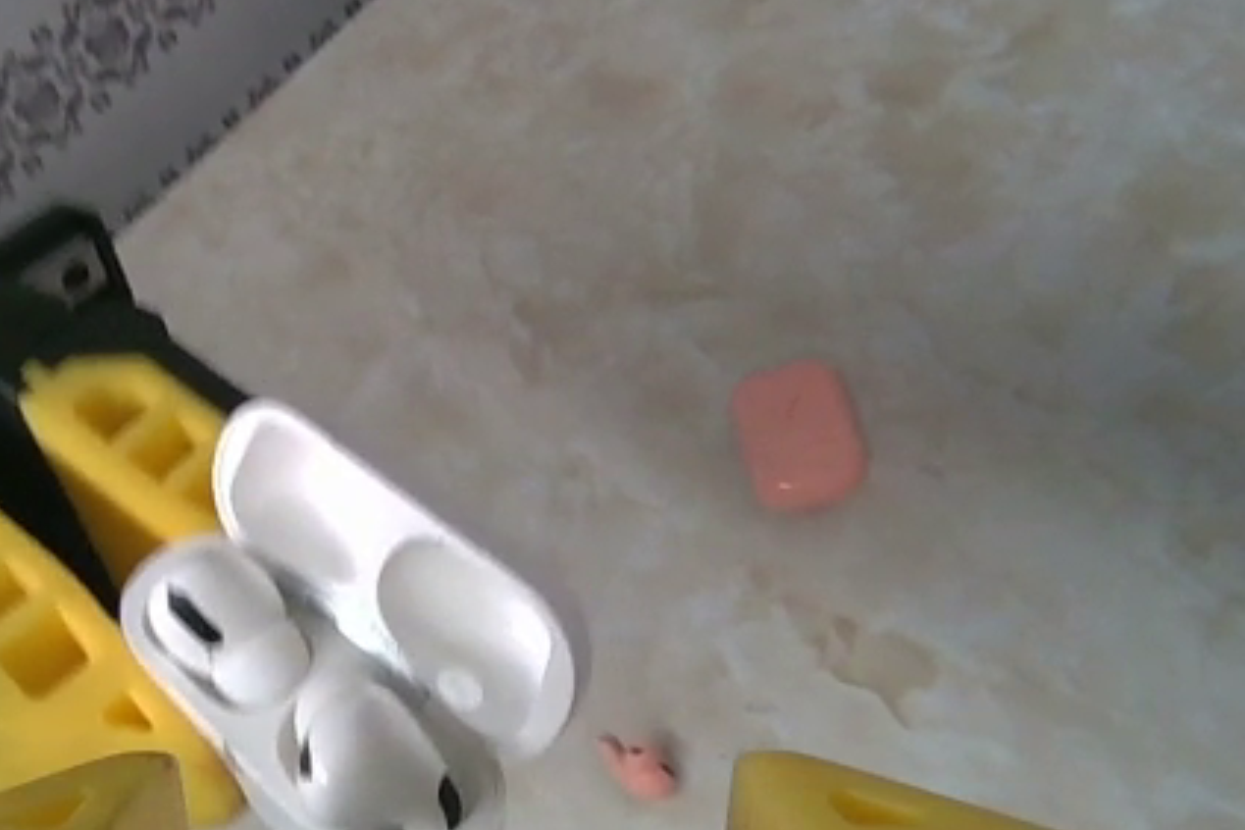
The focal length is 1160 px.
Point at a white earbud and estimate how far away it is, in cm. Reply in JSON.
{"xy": [219, 622], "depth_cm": 14.0}
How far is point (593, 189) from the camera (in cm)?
58.3
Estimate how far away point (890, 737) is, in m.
0.389
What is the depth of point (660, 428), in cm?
49.2
